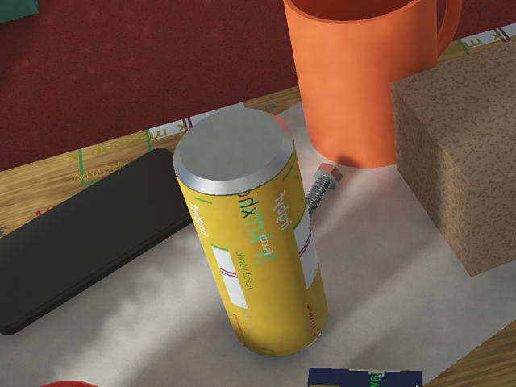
Which is further into the scene, the spot at column 350, row 150 or the spot at column 281, row 162?
Answer: spot at column 350, row 150
If you measured straight from the spot at column 359, row 109 to the can near column 255, row 227 with a ruler, what would you get? Give it in centimetres. Number only.
Answer: 15.5
How much farther from the viewer is the spot at column 359, row 109 than the can near column 255, row 227? Give it in centimetres. Number only.
Answer: 12.7
Could you check if the spot at column 379, row 91 is closer to the camera than 30 centimeters? (Y/N)
Answer: N
What is the depth value of the spot at column 478, row 66? Give it in centimetres. Number only.
Answer: 42.5
Which is more close to camera, the spot at column 22, row 27 or the spot at column 266, row 296?
Answer: spot at column 266, row 296
